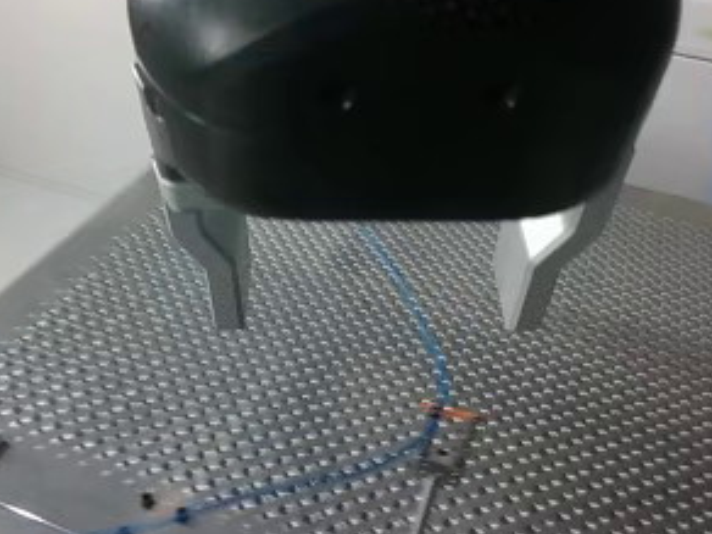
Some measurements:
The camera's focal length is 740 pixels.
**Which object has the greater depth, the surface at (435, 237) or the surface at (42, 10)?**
surface at (42, 10)

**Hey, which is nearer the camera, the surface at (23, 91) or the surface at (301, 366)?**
surface at (301, 366)

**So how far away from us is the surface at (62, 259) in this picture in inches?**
30.0

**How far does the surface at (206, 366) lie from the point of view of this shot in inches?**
26.2

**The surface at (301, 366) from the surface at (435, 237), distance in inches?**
10.5

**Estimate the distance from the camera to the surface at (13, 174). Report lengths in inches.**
81.0

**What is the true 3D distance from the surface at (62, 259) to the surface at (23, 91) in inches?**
51.5

